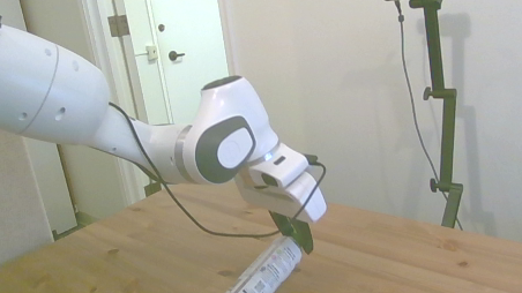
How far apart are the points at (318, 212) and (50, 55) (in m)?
0.440
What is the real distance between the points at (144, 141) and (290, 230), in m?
0.314
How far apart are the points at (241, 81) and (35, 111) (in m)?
0.311
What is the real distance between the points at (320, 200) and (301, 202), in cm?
3.6
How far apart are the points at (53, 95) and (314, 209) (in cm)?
41.2
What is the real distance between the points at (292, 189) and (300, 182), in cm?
1.8
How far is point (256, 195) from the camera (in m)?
0.811
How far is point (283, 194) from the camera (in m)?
0.737
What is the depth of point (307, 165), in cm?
71.3
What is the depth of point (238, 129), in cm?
65.7
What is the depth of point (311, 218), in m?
0.706
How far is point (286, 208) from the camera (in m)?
0.749
